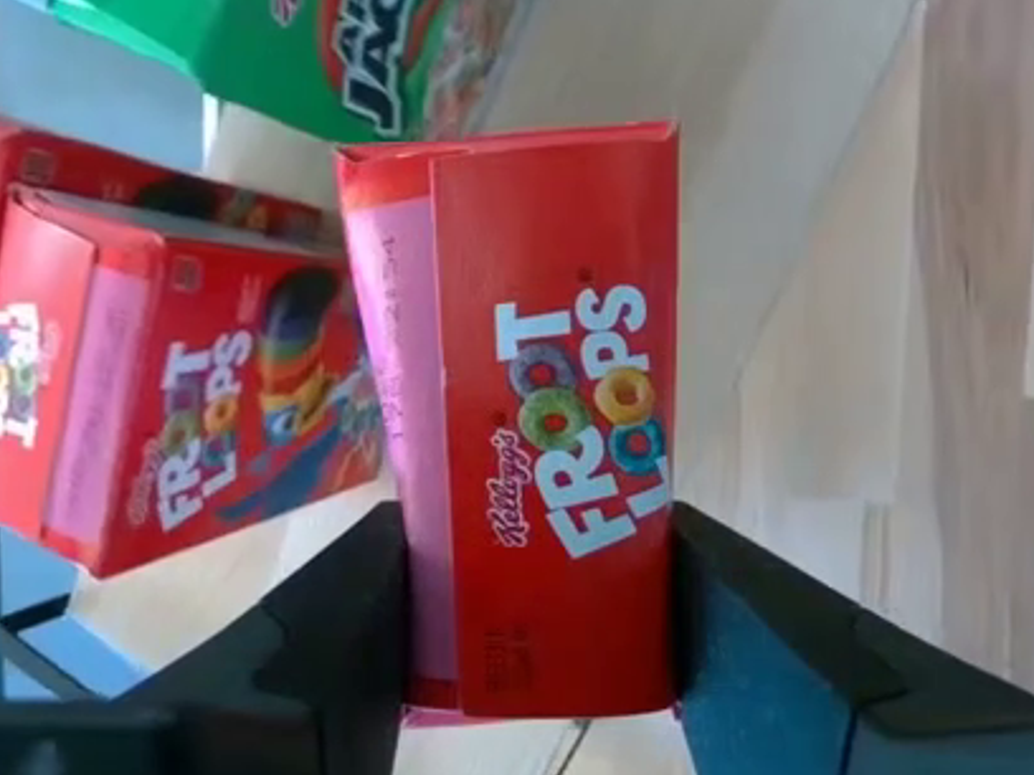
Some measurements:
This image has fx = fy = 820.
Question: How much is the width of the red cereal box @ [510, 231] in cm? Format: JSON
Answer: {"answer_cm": 3.1}

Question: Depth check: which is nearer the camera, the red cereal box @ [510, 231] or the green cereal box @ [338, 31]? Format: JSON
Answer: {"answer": "red cereal box"}

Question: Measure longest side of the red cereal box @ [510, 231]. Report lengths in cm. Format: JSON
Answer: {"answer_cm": 6.4}

